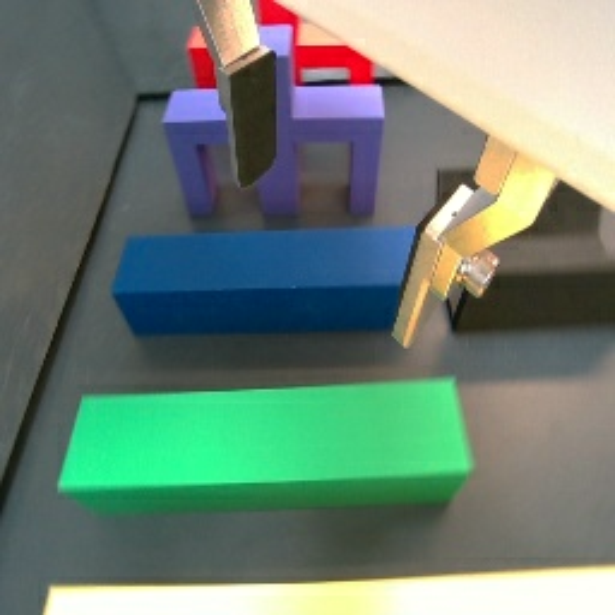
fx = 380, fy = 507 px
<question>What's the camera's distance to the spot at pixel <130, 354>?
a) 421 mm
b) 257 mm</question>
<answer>b</answer>
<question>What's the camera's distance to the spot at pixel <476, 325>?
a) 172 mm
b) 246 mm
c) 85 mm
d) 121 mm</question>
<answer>b</answer>
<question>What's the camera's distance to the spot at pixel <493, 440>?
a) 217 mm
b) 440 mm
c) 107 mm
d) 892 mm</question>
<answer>a</answer>
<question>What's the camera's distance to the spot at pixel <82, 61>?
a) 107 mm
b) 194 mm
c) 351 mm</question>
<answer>c</answer>
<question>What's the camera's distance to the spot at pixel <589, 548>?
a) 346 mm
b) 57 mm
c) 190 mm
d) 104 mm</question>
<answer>c</answer>
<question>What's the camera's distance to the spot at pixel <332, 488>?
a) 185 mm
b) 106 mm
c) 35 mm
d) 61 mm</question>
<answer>a</answer>
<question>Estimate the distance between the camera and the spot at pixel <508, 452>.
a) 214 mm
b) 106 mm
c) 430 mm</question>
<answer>a</answer>
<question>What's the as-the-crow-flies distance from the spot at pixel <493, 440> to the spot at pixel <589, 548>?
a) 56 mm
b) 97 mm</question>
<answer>a</answer>
